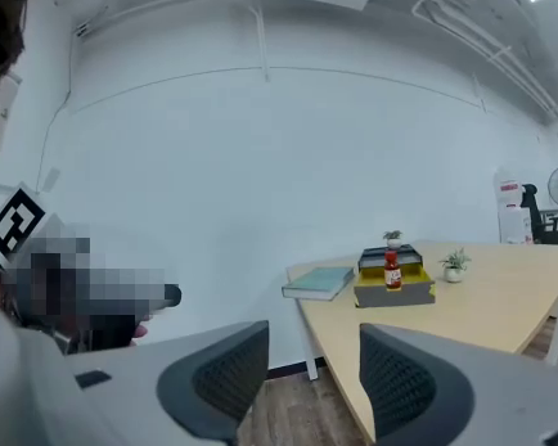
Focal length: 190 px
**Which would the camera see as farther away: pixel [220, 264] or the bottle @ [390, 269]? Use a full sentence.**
Given pixel [220, 264] and the bottle @ [390, 269], the farther one from the lens is pixel [220, 264].

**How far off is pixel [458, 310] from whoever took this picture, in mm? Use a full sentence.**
The camera is separated from pixel [458, 310] by 280 mm.

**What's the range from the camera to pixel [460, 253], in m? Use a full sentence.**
Looking through the camera, pixel [460, 253] is about 0.412 m away.

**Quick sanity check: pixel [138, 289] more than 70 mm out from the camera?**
yes

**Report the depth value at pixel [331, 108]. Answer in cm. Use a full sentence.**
From where the picture was taken, pixel [331, 108] is about 126.1 cm away.

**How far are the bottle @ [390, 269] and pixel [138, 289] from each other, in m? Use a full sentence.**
The Euclidean distance from the bottle @ [390, 269] to pixel [138, 289] measures 0.555 m.

